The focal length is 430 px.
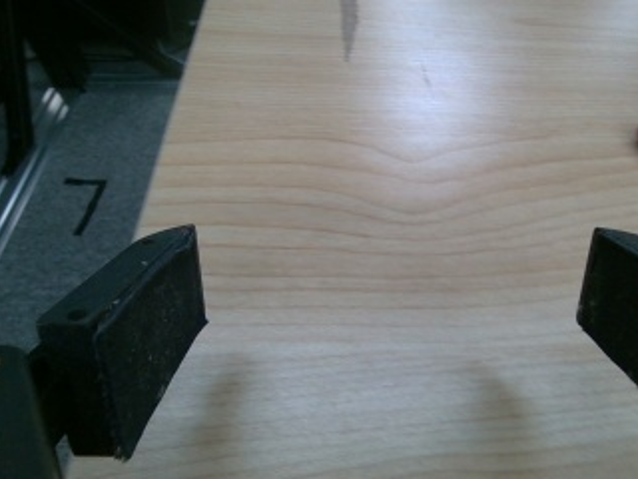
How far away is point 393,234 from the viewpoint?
0.458ft

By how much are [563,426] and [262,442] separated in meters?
0.075

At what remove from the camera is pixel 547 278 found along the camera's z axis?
0.129 meters

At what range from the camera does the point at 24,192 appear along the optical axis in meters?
1.049

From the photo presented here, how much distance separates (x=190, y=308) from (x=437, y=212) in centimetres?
8.9

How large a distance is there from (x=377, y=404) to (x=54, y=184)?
115.9cm

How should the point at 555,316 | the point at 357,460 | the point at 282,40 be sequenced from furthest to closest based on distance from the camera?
the point at 282,40, the point at 555,316, the point at 357,460

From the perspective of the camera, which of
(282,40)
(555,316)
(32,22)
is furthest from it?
(32,22)

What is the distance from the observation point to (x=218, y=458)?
0.103 metres

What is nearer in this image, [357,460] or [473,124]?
[357,460]

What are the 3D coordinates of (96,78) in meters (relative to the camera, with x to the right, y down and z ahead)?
(-0.649, -0.471, 1.306)

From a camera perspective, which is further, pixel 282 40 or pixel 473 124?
pixel 282 40

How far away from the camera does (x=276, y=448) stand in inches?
4.07

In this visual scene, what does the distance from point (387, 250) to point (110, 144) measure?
3.845ft

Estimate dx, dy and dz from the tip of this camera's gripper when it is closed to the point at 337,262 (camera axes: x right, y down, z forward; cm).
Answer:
(-1.1, 0.0, 2.1)

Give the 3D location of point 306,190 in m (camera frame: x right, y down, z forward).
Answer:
(-0.004, -0.017, 0.151)

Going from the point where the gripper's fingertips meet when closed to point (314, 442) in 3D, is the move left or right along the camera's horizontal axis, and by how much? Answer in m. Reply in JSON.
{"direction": "left", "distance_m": 0.018}

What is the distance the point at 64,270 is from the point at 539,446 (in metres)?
1.000

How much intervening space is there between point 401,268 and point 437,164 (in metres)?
0.049

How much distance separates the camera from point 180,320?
0.285 feet

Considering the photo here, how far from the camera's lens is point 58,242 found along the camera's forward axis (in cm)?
96.3

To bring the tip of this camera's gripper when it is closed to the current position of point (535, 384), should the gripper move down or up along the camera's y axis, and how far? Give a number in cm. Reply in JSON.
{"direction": "down", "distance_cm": 3.1}

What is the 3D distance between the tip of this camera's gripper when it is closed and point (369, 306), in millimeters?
17

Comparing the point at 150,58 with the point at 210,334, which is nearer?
the point at 210,334

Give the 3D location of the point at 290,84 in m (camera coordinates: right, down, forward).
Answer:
(-0.012, -0.067, 0.187)

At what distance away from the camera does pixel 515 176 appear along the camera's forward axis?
0.506 feet

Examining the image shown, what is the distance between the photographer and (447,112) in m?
0.176
